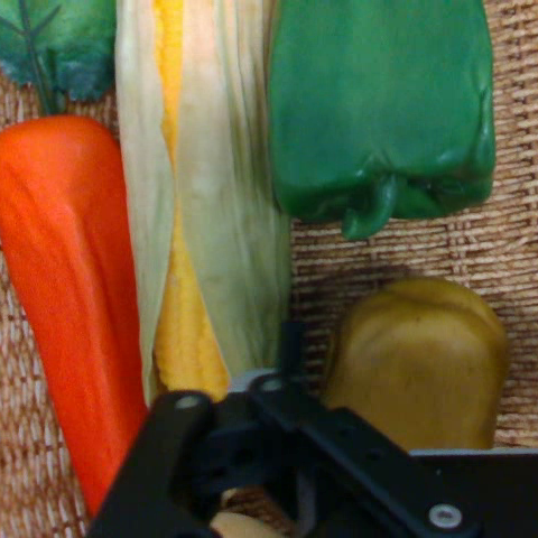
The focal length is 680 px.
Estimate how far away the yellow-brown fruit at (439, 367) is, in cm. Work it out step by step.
True size ≈ 5.0 cm
Edges: (331, 345), (504, 381)
Size in the image = sqrt((504 - 331)^2 + (381 - 345)^2) = 177 px
Distance = focal length * true size / size in the image = 680 * 5.0 / 177 = 19.2 cm
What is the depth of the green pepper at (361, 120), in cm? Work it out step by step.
True size ≈ 6.0 cm
Edges: (269, 120), (492, 120)
Size in the image = 492 - 269 = 223 px
Distance = focal length * true size / size in the image = 680 * 6.0 / 223 = 18.3 cm
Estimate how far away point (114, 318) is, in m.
0.209
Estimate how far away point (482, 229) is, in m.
0.231
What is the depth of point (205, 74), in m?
0.196
